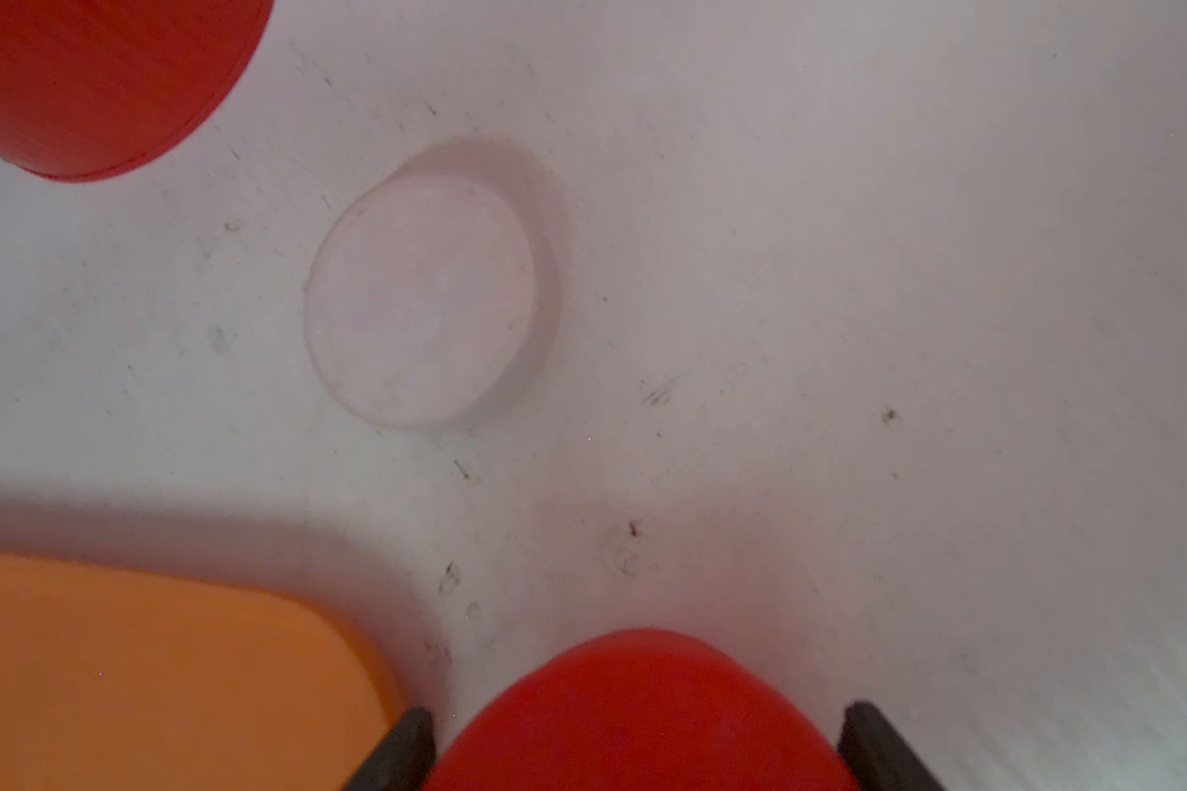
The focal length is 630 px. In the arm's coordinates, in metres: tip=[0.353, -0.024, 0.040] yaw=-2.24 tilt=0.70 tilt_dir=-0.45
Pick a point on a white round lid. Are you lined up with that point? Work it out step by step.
White round lid: pixel (424, 296)
Where the gripper would land if lowered vertically: (651, 741)
Gap right in the image ~ -0.053 m
Gap up in the image ~ 0.074 m
Image right, in the arm's axes = (cos(yaw), sin(yaw)) = (cos(-2.24), sin(-2.24)) = (-0.620, -0.784)
Image up, in the arm's axes = (-sin(yaw), cos(yaw)) = (0.784, -0.620)
Move = gap right * image right + gap up * image up = -0.053 * (-0.620, -0.784) + 0.074 * (0.784, -0.620) = (0.091, -0.004) m
New position = tip + move = (0.353, -0.024) + (0.091, -0.004) = (0.444, -0.028) m
Distance to move = sqrt(0.091**2 + (-0.004)**2) = 0.091 m
Lined up (within 0.02 m)? 0.091 >= 0.02, so no
